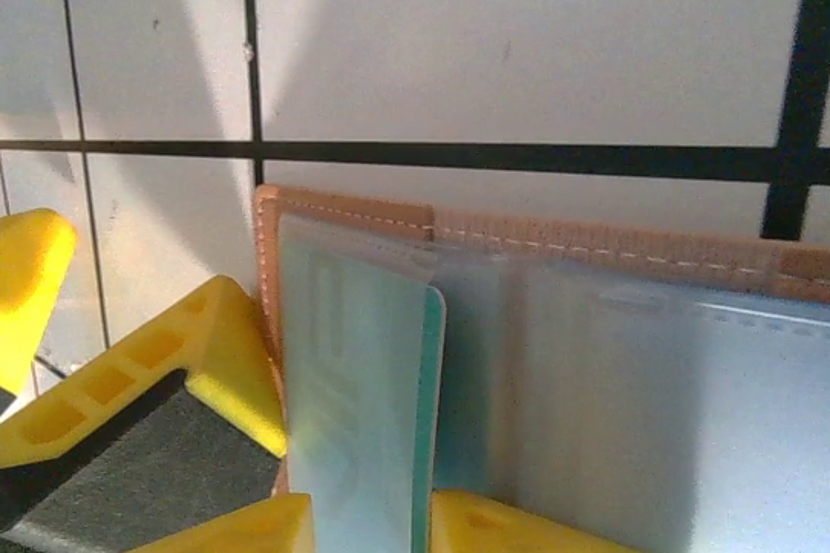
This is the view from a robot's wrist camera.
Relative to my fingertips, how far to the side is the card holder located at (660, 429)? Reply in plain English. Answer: Something like 3.6 cm right.
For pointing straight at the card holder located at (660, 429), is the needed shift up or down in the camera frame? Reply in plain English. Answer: Direction: up.
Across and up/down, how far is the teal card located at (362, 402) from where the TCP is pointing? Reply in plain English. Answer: 0.1 cm left and 0.9 cm up, then it's aligned.
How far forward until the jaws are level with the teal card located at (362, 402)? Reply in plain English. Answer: About 1.8 cm, forward only.
